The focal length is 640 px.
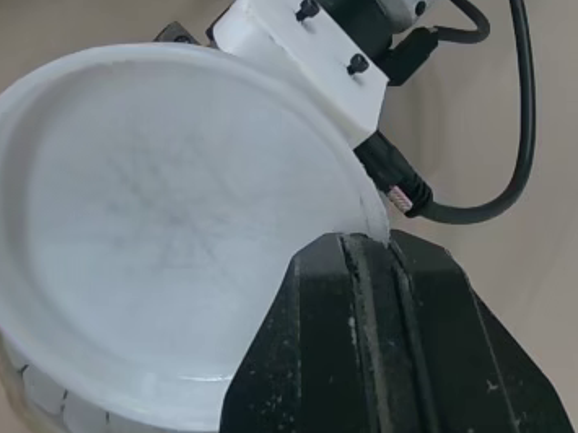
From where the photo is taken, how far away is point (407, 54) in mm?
214

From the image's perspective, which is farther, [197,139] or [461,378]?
[197,139]

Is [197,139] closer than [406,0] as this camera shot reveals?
Yes

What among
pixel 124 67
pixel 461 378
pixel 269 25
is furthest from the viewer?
pixel 269 25

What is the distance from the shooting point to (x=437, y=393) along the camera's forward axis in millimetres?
61

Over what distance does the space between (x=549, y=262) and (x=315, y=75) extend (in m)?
0.252

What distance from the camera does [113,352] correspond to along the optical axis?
0.113 meters

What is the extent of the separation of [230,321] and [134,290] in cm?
1.8

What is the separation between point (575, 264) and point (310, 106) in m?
0.316

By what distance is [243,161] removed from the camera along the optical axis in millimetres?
105

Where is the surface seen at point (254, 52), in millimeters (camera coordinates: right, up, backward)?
(-8, 39, -153)

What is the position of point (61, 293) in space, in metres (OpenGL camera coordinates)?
(-0.039, -0.013, -0.110)

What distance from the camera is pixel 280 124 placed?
101mm

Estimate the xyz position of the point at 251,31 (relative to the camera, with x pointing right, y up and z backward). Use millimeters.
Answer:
(-9, 44, -151)

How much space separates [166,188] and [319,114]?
28 mm

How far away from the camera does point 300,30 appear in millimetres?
165

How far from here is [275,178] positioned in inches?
4.15

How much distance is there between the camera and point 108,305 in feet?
0.370

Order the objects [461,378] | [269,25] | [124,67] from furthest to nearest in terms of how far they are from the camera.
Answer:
[269,25] > [124,67] > [461,378]

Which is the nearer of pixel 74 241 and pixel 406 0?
pixel 74 241

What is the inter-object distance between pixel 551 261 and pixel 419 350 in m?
0.322

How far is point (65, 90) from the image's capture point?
0.096 meters
